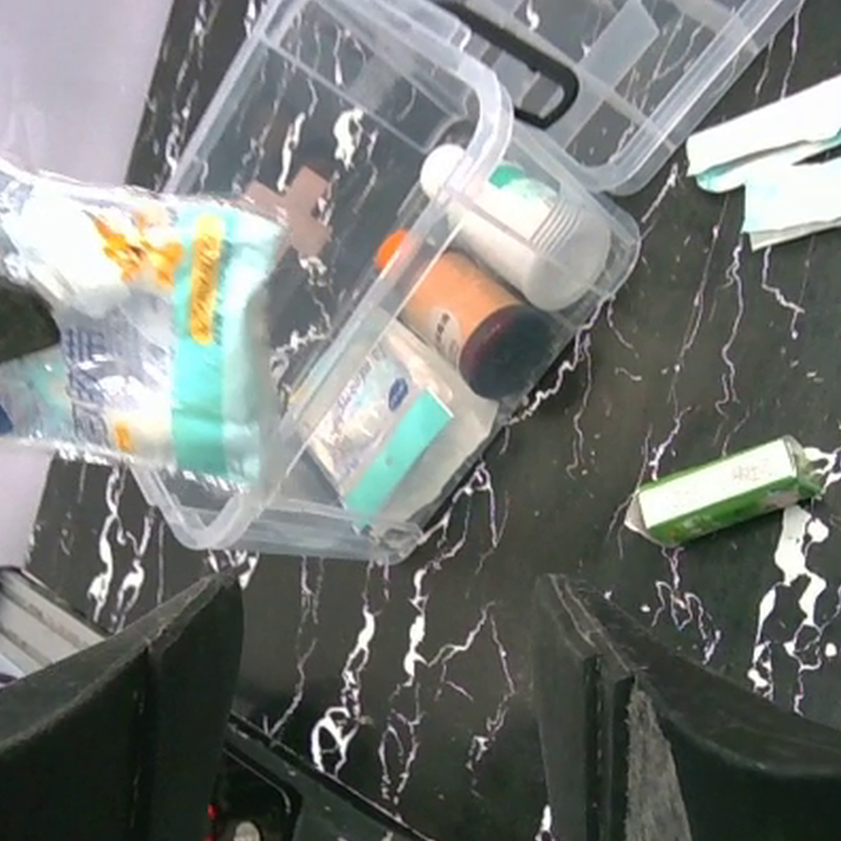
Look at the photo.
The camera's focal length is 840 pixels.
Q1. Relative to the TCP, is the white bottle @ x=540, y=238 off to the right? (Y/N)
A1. Y

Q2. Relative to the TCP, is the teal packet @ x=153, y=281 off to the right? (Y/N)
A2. N

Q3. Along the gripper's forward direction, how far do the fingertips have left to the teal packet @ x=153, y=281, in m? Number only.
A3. 0.063

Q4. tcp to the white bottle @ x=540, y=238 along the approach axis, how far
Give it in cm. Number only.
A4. 20.2

